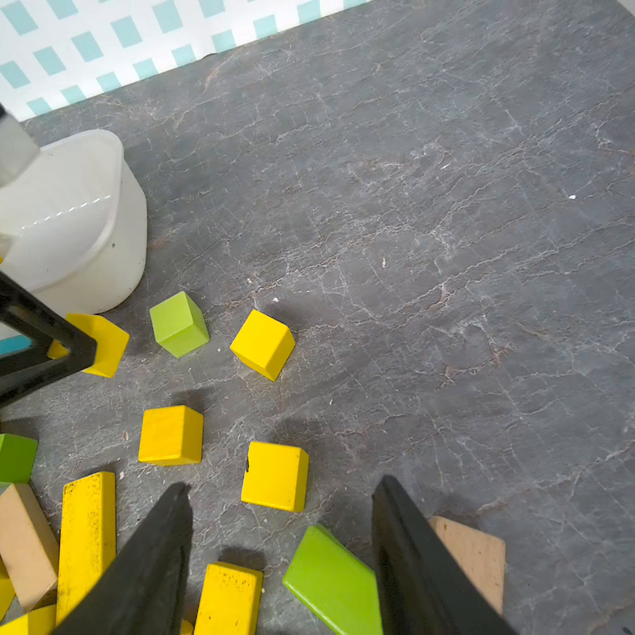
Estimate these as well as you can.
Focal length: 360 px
Would tapping the yellow cube at pixel 171,426 from the right move it closer to the middle of the image?
=> no
Reading the image line by line, starting at the top like a page of text, which of the yellow cube at pixel 171,426 or the yellow block at pixel 230,593 comes earlier?
=> the yellow cube
